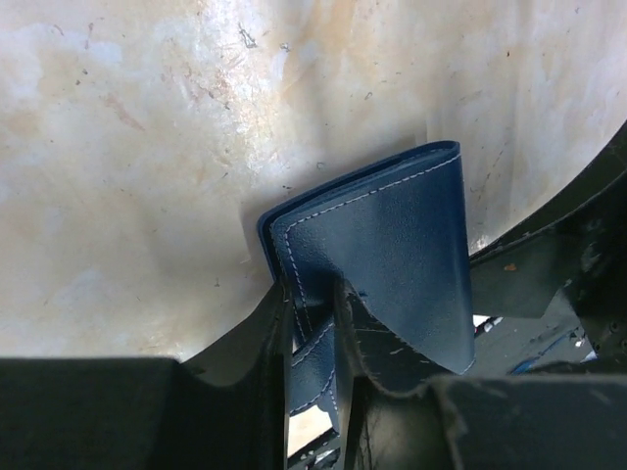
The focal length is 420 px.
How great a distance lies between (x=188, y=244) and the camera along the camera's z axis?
130 millimetres

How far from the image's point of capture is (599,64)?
21.1cm

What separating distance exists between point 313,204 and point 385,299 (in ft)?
0.159

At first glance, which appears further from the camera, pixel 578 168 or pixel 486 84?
pixel 578 168

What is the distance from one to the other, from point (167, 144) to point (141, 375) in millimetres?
92

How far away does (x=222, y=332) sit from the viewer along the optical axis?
0.150 meters

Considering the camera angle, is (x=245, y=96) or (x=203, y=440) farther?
(x=245, y=96)

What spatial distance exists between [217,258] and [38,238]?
50mm

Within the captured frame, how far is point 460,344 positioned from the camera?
18.3cm

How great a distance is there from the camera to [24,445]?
0.031m

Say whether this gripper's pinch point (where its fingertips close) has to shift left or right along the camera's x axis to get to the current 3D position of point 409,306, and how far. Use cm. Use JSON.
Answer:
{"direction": "right", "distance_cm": 3.8}

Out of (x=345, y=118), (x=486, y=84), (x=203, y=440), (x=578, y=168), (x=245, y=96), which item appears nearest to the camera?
(x=203, y=440)

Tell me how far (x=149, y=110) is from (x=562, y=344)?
326mm

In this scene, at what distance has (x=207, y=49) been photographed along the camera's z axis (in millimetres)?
111

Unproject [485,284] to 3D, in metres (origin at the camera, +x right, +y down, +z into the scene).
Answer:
(0.076, 0.022, 0.187)

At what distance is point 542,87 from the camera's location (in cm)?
19.4

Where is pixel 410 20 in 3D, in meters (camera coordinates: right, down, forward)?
(0.033, -0.072, 0.142)

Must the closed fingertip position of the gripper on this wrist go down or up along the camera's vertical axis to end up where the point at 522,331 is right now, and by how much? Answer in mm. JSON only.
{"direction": "down", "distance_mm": 44}

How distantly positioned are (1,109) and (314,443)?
0.186 m

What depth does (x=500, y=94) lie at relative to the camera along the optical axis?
0.180 meters

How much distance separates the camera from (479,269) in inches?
7.15

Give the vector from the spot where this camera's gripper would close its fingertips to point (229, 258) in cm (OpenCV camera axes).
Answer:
(-2.7, -1.1, -0.9)

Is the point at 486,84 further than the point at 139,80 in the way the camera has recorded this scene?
Yes

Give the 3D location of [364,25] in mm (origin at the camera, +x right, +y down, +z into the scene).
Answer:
(16, -66, 133)

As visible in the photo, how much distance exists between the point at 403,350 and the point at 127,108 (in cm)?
8.8

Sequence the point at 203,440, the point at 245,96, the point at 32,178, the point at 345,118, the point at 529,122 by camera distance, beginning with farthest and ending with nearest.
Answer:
the point at 529,122, the point at 345,118, the point at 245,96, the point at 32,178, the point at 203,440

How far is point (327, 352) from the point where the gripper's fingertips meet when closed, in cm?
2.3
